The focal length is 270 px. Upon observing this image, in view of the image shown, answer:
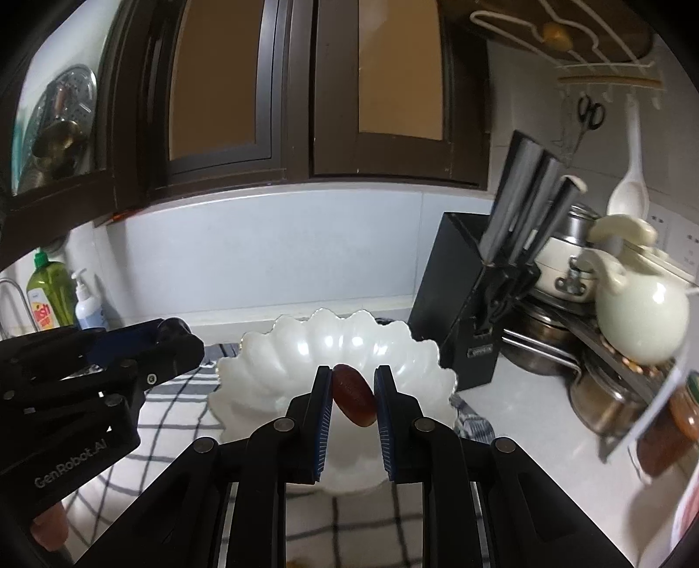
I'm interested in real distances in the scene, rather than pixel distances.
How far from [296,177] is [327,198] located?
88mm

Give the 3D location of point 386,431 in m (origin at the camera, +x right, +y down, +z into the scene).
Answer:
(0.011, 0.043, 0.081)

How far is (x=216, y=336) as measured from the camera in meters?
0.426

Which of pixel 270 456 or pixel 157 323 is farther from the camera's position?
pixel 157 323

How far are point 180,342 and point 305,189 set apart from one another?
32.4 cm

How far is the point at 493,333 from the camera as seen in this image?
0.322 metres

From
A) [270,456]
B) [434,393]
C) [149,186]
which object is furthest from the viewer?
[149,186]

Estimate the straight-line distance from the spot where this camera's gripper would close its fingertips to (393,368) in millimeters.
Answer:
251

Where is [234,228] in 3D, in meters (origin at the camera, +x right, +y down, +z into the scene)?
(-0.181, -0.109, 0.370)

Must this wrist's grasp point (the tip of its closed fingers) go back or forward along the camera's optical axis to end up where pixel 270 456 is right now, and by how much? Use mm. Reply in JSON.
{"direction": "back", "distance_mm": 66}

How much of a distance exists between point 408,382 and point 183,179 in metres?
0.553

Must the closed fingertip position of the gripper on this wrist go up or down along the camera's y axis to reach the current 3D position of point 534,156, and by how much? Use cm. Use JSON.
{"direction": "up", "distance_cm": 15.4}

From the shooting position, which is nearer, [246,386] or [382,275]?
[246,386]

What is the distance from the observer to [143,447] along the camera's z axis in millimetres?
231

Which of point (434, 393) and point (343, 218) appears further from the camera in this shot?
point (343, 218)

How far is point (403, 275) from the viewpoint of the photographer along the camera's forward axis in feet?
1.532

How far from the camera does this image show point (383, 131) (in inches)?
16.11

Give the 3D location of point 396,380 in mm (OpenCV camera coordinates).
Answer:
(58, 109, 352)

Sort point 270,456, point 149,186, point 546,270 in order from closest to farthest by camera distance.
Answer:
point 270,456 → point 546,270 → point 149,186

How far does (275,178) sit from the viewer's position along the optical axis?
446 millimetres

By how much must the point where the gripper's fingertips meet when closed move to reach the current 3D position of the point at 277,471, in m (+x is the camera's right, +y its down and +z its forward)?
(-0.021, 0.008, -0.071)

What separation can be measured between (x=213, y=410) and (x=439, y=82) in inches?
25.51

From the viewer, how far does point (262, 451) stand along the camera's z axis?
0.064 meters

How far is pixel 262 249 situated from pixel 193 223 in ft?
0.400

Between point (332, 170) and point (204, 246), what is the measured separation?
244mm

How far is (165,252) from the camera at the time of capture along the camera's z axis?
14.09 inches

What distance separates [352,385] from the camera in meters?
0.119
